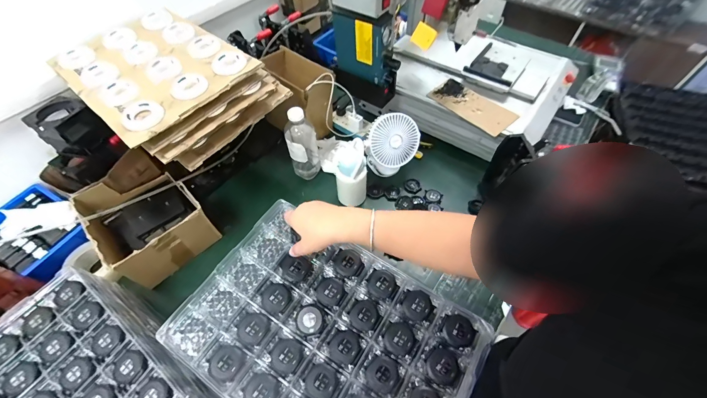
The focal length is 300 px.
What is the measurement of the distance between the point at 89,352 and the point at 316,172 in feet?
2.12

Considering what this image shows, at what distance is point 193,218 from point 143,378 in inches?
13.26

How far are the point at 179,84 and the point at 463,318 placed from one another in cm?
70.2

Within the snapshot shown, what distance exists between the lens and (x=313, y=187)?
3.074 ft

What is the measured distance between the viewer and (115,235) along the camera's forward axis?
76.6 cm

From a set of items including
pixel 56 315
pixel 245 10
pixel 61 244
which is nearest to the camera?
pixel 56 315

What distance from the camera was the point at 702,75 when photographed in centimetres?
185.0

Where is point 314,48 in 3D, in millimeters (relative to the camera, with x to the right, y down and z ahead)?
(-158, -605, 1214)

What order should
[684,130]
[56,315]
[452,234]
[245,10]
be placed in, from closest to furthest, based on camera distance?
[452,234]
[56,315]
[245,10]
[684,130]

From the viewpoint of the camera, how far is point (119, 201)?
812 millimetres

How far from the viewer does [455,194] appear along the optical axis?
3.134ft

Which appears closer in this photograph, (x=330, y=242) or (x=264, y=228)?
(x=330, y=242)

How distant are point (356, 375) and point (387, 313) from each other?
0.337 ft

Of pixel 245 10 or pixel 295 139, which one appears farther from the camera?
pixel 245 10

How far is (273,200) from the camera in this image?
898mm

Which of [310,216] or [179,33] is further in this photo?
[179,33]

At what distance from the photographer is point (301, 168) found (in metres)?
0.92

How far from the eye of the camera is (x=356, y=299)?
504 millimetres

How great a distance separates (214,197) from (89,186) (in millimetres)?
289

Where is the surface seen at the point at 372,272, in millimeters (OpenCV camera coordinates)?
(34, 131, 534)

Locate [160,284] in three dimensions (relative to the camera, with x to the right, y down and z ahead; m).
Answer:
(-0.489, 0.217, 0.764)

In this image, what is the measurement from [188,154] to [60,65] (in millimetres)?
375

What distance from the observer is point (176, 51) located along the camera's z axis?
716 mm
